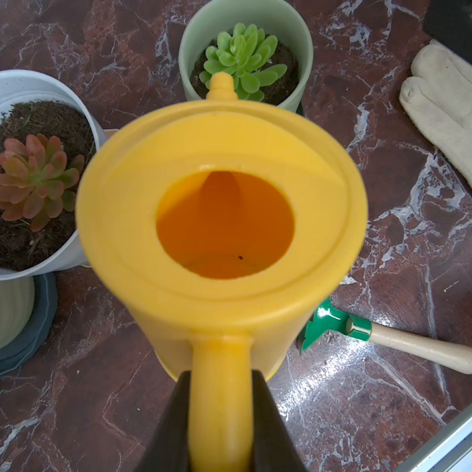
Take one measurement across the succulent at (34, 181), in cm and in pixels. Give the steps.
Actual size ~ 5.9 cm
Endpoints: (20, 218), (54, 136)
Size in pixels = sqrt((54 - 20)**2 + (218 - 136)**2) = 89 px
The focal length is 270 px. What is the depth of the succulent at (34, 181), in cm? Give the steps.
Depth = focal length * actual size / size in pixels = 270 * 5.9 / 89 = 17.9 cm
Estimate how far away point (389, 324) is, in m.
0.259
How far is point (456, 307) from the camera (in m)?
0.257
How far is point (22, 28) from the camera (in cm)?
32.5
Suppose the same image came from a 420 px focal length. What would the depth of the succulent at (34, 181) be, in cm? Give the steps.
Depth = focal length * actual size / size in pixels = 420 * 5.9 / 89 = 27.8 cm
